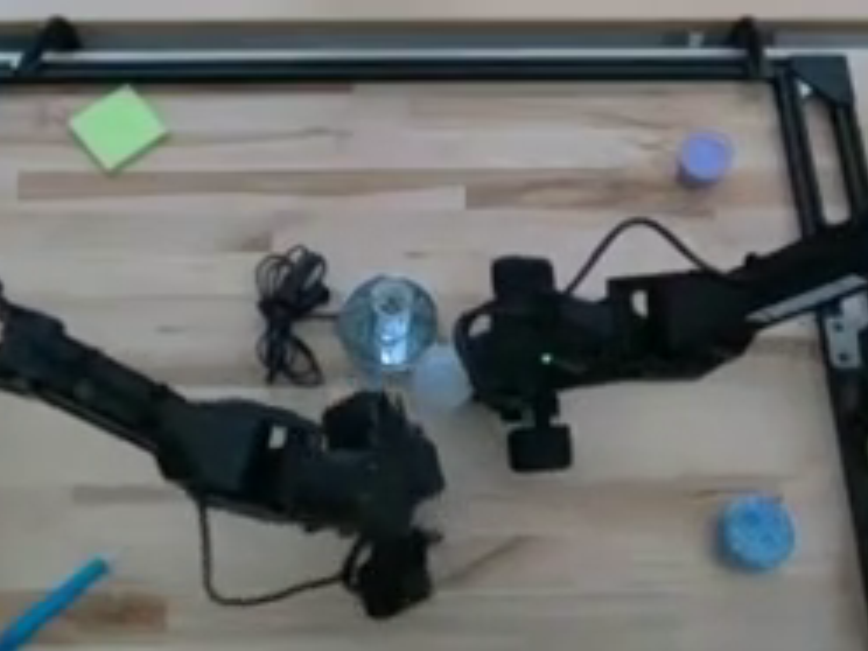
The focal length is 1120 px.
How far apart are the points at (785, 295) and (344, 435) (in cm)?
38.7
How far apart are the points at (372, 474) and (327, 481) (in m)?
0.033
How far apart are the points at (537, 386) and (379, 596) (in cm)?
21.4
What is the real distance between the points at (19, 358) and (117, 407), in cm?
7.9
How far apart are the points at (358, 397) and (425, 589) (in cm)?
17.1
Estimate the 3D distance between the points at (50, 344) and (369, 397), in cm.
33.8
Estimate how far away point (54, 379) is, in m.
0.708
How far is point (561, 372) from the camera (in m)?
0.922
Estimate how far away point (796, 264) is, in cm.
75.8
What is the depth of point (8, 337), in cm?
70.1
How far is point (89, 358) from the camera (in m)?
0.729
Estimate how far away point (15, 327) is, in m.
0.703
